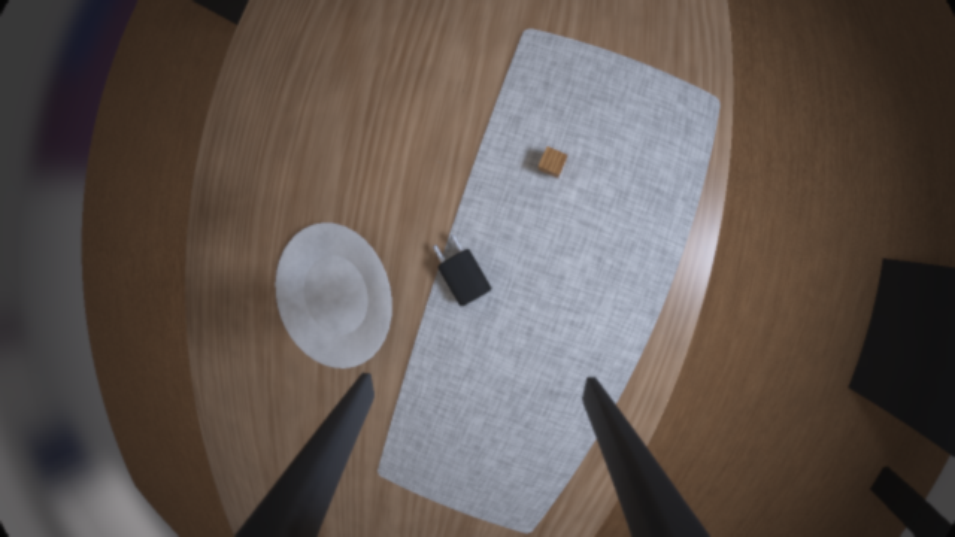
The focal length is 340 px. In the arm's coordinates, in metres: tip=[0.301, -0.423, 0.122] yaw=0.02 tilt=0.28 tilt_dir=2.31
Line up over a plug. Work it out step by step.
Plug: pixel (463, 275)
Going straight down, the gripper lands at: (519, 295)
Error right in the image: about -0.047 m
Error up in the image: about 0.019 m
Image right, in the arm's axes = (cos(yaw), sin(yaw)) = (cos(0.02), sin(0.02)) = (1.000, 0.020)
Image up, in the arm's axes = (-sin(yaw), cos(yaw)) = (-0.020, 1.000)
Move = error right * image right + error up * image up = -0.047 * (1.000, 0.020) + 0.019 * (-0.020, 1.000) = (-0.047, 0.018) m
Goal = tip + move = (0.301, -0.423) + (-0.047, 0.018) = (0.254, -0.405) m
Length of the move = sqrt((-0.047)^2 + 0.018^2) = 0.050 m
Lined up before the move (within 0.02 m)? 0.050 >= 0.02, so no
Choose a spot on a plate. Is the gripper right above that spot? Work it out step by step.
Plate: pixel (333, 296)
Going straight down, the gripper lands at: (519, 295)
Error right in the image: about -0.194 m
Error up in the image: about -0.012 m
Image right, in the arm's axes = (cos(yaw), sin(yaw)) = (cos(0.02), sin(0.02)) = (1.000, 0.020)
Image up, in the arm's axes = (-sin(yaw), cos(yaw)) = (-0.020, 1.000)
Move = error right * image right + error up * image up = -0.194 * (1.000, 0.020) + (-0.012) * (-0.020, 1.000) = (-0.194, -0.016) m
Goal = tip + move = (0.301, -0.423) + (-0.194, -0.016) = (0.107, -0.439) m
Length of the move = sqrt((-0.194)^2 + (-0.016)^2) = 0.195 m
Lined up (within 0.02 m)? 0.195 >= 0.02, so no
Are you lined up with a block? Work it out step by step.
Block: pixel (552, 161)
Going straight down, the gripper lands at: (519, 295)
Error right in the image: about 0.027 m
Error up in the image: about 0.114 m
Image right, in the arm's axes = (cos(yaw), sin(yaw)) = (cos(0.02), sin(0.02)) = (1.000, 0.020)
Image up, in the arm's axes = (-sin(yaw), cos(yaw)) = (-0.020, 1.000)
Move = error right * image right + error up * image up = 0.027 * (1.000, 0.020) + 0.114 * (-0.020, 1.000) = (0.025, 0.115) m
Goal = tip + move = (0.301, -0.423) + (0.025, 0.115) = (0.326, -0.308) m
Length of the move = sqrt(0.025^2 + 0.115^2) = 0.118 m
Lined up (within 0.02 m)? 0.118 >= 0.02, so no
